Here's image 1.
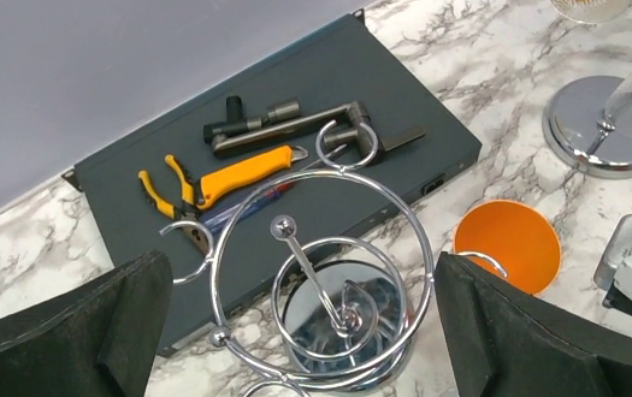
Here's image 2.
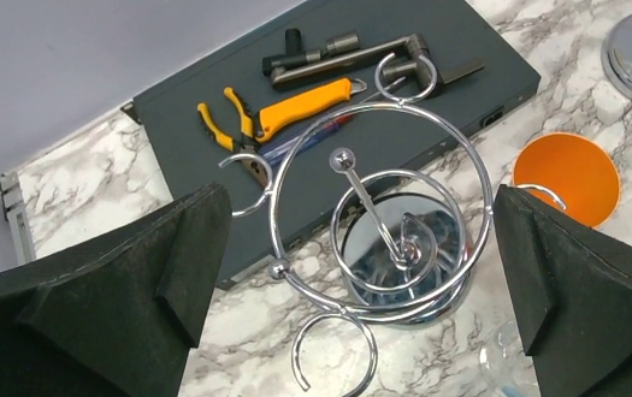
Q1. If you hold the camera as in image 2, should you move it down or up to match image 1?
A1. up

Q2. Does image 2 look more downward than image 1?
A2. yes

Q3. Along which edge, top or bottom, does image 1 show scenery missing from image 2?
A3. top

